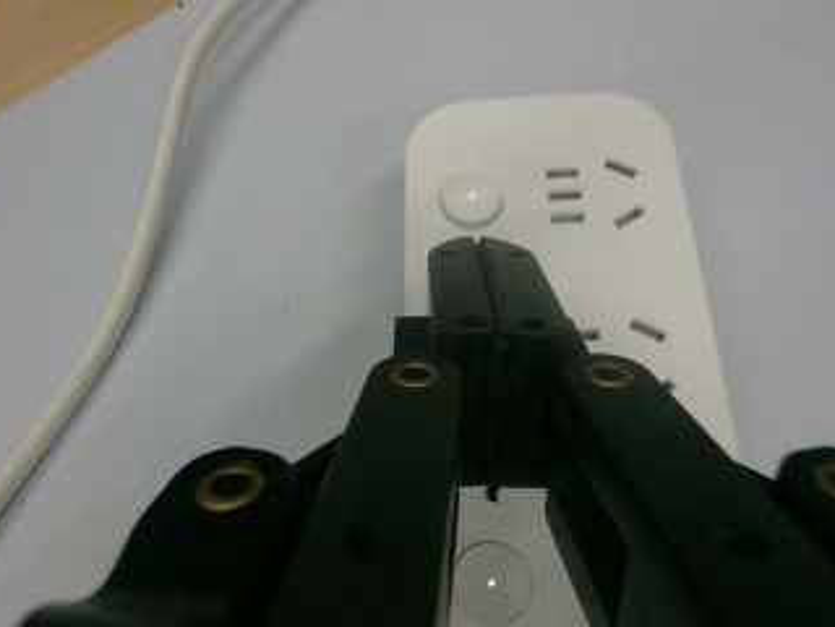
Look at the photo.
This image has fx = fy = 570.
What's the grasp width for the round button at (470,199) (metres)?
Something like 0.015 metres.
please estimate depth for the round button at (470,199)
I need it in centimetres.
14.0 centimetres from the camera.
